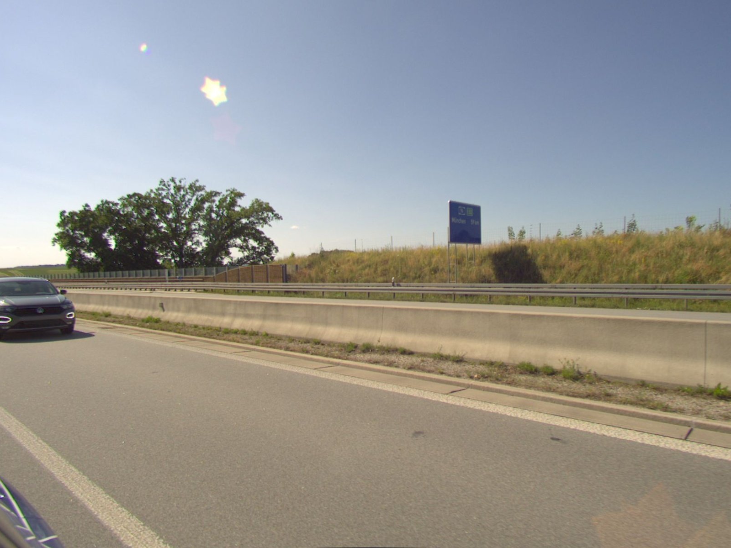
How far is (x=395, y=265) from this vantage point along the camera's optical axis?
32.0 metres

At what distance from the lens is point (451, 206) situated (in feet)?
85.3

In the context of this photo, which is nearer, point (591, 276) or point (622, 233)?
point (591, 276)

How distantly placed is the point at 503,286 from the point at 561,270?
180 inches

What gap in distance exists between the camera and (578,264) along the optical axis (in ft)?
77.3

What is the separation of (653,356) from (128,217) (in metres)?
83.1

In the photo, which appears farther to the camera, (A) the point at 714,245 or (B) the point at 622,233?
(B) the point at 622,233

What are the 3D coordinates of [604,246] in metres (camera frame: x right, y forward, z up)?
(12.48, 23.58, 1.38)

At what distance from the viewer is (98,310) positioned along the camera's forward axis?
60.0 ft

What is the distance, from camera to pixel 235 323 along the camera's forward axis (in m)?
11.7

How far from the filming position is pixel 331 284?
29.4 meters

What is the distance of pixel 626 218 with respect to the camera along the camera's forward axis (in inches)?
956

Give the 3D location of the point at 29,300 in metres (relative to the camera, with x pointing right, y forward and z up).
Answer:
(-10.89, 14.97, -0.84)

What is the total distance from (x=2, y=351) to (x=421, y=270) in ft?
78.2

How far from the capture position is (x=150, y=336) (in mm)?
11674

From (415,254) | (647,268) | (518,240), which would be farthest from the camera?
(415,254)

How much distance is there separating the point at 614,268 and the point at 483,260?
25.9 ft

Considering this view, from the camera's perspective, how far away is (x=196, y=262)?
7661 centimetres

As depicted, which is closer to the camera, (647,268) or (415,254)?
(647,268)

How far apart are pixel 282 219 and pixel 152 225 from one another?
21637mm

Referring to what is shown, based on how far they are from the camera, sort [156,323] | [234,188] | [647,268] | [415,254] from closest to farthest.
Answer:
[156,323], [647,268], [415,254], [234,188]

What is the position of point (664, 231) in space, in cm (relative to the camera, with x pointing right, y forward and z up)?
(1528, 2305, 211)

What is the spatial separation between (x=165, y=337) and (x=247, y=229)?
5848 cm
